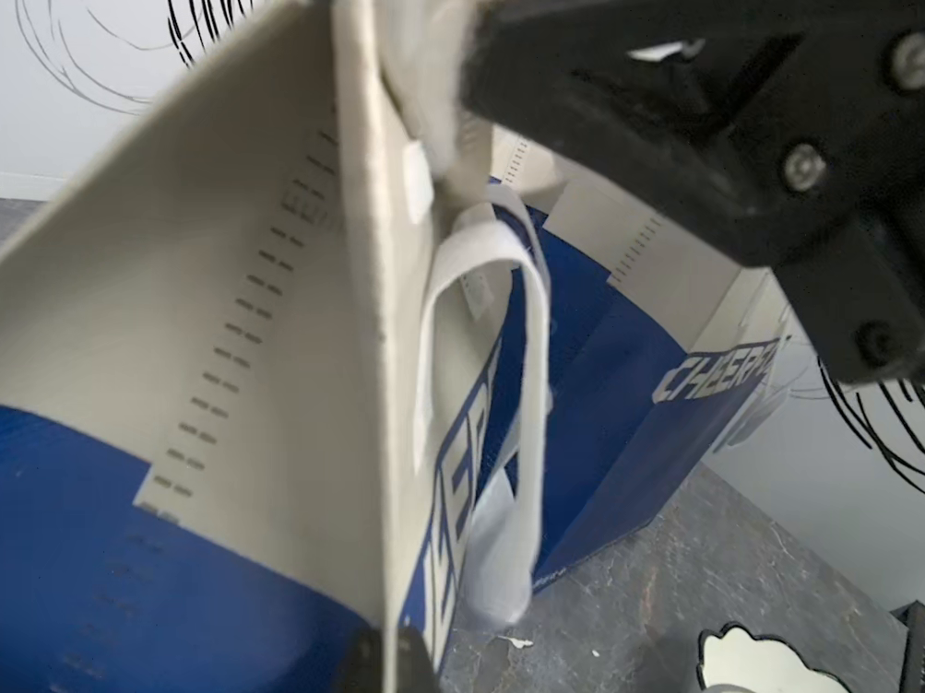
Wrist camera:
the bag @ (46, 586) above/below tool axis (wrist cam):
0.3 inches up
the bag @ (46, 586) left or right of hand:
left
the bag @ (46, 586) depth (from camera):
3.8 inches
